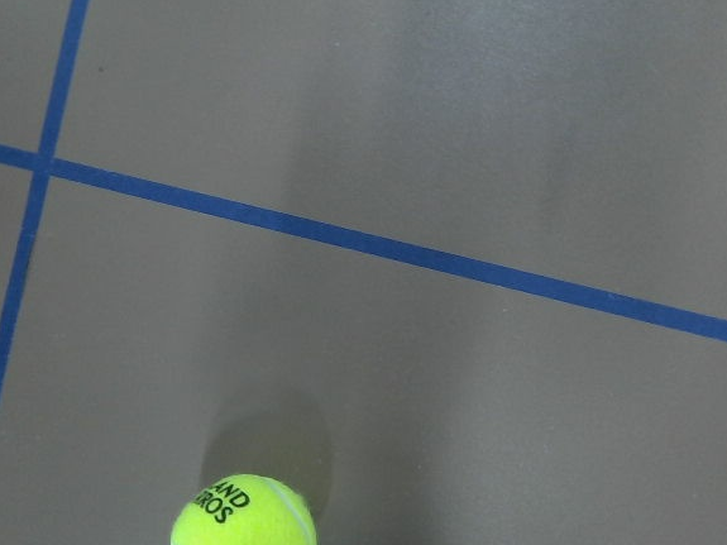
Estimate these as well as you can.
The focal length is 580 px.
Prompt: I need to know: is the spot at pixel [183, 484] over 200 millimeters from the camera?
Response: Yep.

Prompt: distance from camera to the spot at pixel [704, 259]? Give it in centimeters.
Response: 28.6

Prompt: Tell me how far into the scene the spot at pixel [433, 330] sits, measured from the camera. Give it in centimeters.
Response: 30.1

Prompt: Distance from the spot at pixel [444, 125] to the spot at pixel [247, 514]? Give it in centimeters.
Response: 20.8

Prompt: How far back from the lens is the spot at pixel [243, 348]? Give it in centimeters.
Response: 31.1

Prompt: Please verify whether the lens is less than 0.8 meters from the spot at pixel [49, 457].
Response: Yep.

